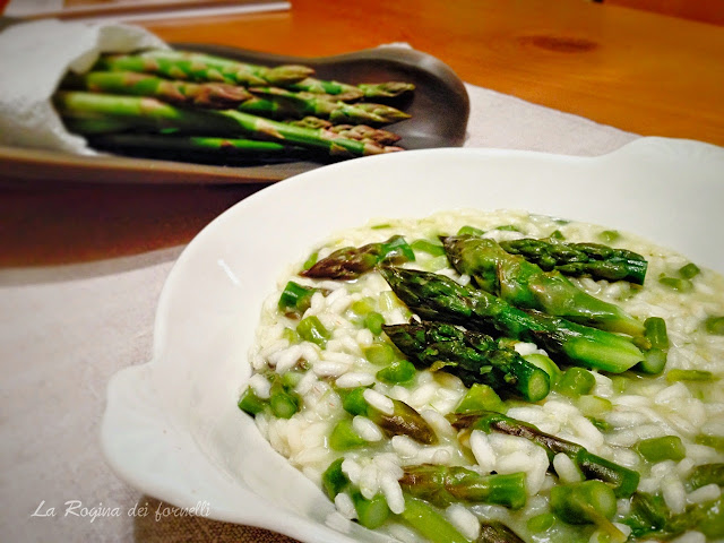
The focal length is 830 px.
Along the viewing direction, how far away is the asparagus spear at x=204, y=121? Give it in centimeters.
Approx. 38.6 centimeters
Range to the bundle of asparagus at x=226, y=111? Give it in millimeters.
Approx. 396 millimeters
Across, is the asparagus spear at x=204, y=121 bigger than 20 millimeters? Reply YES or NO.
NO
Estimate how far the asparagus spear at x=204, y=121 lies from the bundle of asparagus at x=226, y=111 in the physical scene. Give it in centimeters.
Approx. 1.5 centimeters
